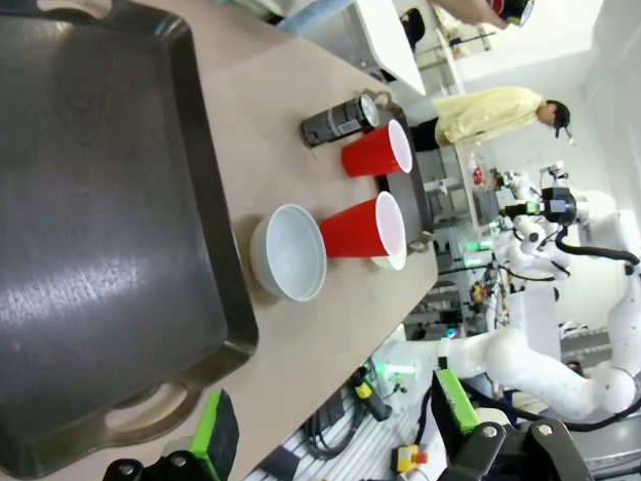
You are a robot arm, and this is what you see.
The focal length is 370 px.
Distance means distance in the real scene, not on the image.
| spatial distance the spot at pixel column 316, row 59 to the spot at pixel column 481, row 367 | 0.81 m |
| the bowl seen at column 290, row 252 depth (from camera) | 0.46 m |
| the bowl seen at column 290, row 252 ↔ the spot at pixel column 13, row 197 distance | 0.32 m |
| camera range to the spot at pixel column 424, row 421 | 1.20 m |
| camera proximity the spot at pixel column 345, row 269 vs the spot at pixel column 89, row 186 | the spot at pixel column 89, row 186 |
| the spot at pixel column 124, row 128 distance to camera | 0.30 m |
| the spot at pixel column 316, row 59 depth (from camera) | 0.65 m |
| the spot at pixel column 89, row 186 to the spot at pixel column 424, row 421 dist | 1.30 m |
